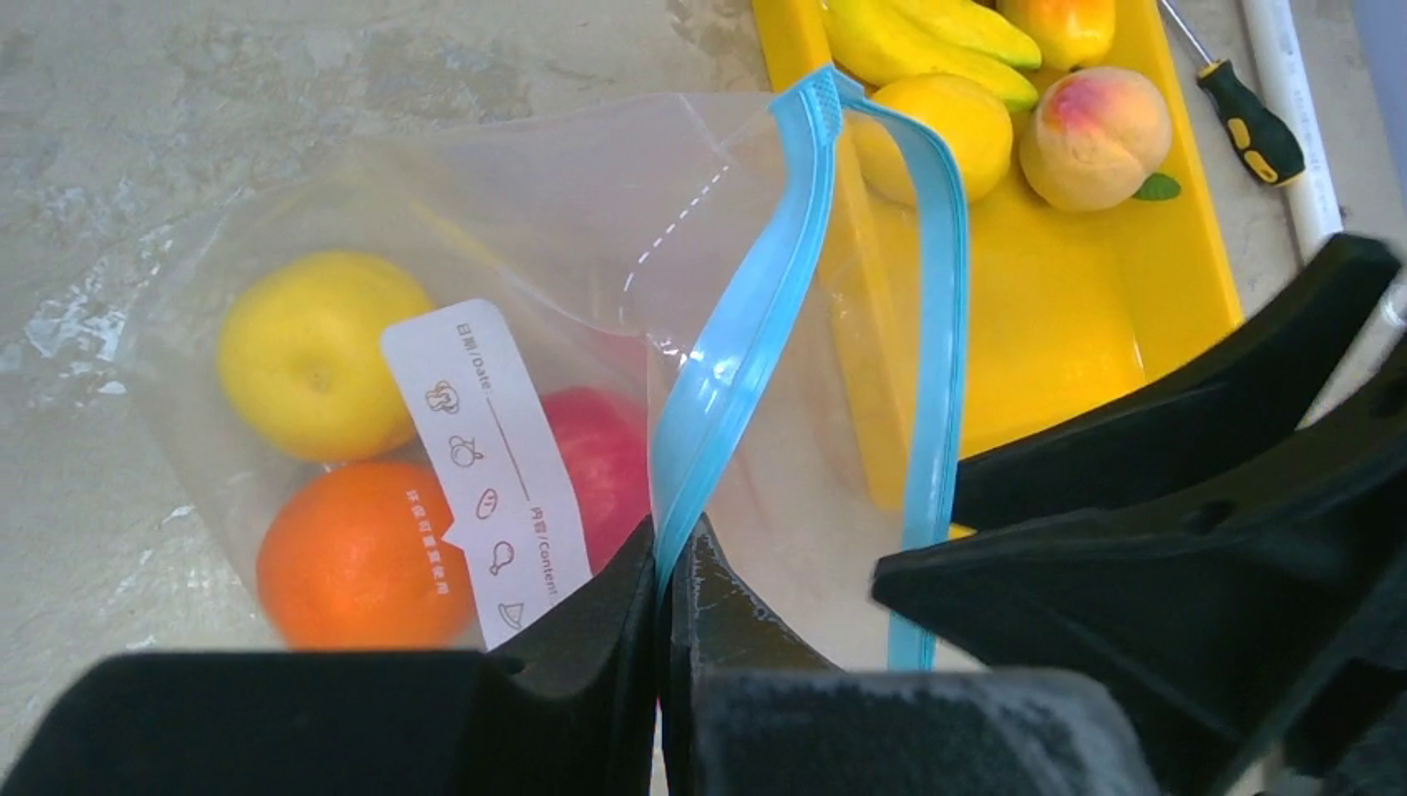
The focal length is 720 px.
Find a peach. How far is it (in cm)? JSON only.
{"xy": [1097, 140], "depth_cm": 37.6}
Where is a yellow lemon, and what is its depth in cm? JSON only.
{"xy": [306, 373], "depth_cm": 22.7}
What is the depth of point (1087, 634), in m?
0.149
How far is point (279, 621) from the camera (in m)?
0.240
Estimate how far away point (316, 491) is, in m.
0.239
